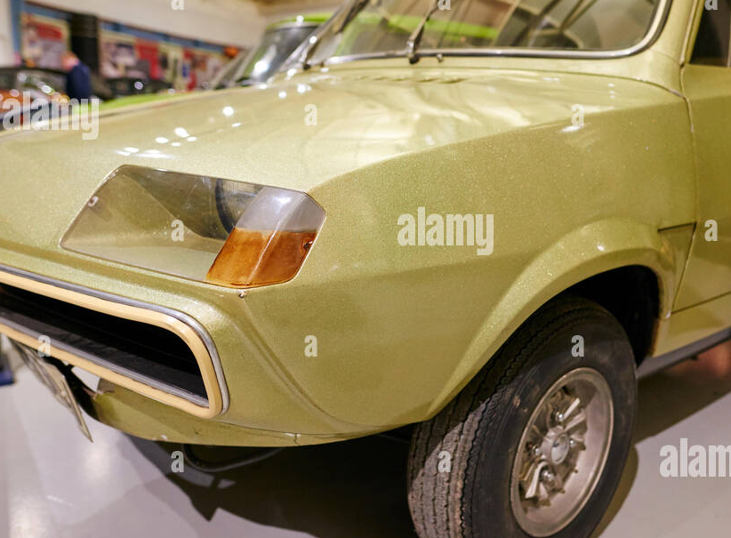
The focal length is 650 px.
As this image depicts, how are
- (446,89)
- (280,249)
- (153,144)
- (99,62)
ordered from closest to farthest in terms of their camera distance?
(280,249), (153,144), (446,89), (99,62)

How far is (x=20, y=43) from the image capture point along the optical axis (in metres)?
17.7

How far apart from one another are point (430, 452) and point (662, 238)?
2.63 feet

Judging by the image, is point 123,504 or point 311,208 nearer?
point 311,208

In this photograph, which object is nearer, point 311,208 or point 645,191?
point 311,208

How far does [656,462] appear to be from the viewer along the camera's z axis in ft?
7.29

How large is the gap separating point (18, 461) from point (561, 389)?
1.88 m

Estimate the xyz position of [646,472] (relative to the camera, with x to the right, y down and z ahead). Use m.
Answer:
(0.98, 0.71, 2.15)

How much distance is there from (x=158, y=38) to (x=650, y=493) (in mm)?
23330

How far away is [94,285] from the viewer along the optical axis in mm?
1285

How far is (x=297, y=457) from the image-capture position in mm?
2335

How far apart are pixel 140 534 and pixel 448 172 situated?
4.62ft

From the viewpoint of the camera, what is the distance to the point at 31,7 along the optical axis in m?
17.9

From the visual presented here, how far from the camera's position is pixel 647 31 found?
1.77 metres

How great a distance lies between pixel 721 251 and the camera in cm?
183

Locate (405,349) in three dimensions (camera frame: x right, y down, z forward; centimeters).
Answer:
(8, 15, 121)

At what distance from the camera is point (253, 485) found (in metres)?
2.15

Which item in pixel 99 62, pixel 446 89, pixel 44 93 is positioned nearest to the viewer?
pixel 446 89

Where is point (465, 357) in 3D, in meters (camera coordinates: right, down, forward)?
(0.20, 0.18, 1.28)

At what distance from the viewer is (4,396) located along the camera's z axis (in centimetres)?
295

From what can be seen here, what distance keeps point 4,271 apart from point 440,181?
3.14 ft

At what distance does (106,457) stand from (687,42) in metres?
2.31

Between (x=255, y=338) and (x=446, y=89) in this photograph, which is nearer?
(x=255, y=338)
